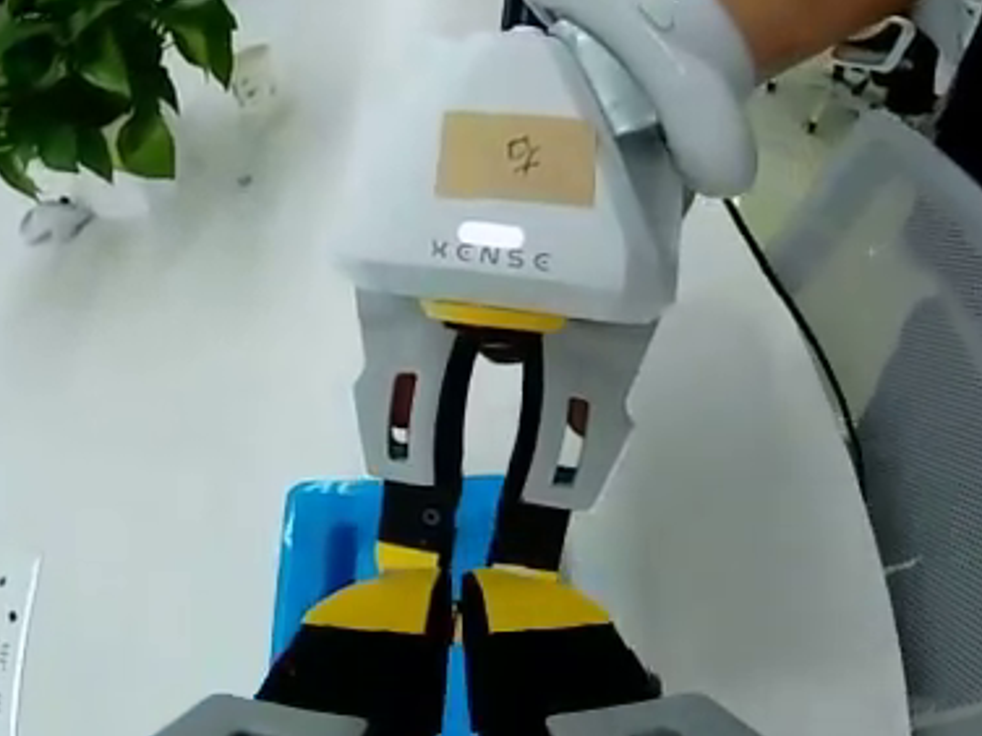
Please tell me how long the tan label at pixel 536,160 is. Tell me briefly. around 3 cm
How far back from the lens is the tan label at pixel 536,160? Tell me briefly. Close to 9 cm.
